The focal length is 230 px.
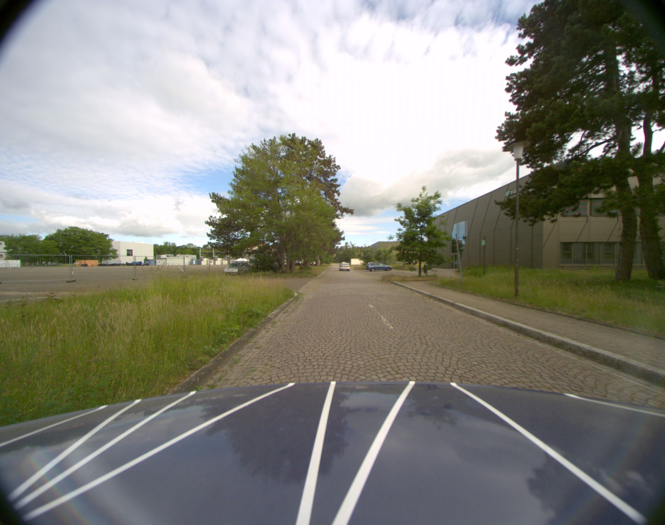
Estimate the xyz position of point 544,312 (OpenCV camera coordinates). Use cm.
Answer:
(601, 136, 667)

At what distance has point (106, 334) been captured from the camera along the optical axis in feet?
12.6

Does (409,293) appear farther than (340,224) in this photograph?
No

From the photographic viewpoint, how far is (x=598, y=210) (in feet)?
26.2

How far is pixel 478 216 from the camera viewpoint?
31.5m

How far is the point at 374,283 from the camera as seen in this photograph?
1756 cm

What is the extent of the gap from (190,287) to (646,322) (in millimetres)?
12289

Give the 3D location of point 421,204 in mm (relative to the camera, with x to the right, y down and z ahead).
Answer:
(7128, -4896, 18955)

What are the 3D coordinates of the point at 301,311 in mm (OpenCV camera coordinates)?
(-1129, 1624, 8139)

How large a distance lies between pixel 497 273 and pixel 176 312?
23.4 m

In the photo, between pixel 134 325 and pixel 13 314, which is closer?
pixel 134 325

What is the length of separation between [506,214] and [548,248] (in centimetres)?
1306

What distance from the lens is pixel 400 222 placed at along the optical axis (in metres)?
20.7

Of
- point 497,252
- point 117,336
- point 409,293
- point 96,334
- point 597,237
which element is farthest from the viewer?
point 497,252

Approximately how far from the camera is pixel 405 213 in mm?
19733

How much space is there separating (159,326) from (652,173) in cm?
1352

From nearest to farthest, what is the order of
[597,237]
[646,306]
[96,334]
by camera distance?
[96,334] < [646,306] < [597,237]

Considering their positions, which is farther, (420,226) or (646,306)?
(420,226)

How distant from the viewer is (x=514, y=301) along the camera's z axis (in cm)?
812

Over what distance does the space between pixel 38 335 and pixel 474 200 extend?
39148 millimetres

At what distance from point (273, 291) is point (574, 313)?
9.15 metres

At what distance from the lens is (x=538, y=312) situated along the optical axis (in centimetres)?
687

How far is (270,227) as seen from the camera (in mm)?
24109
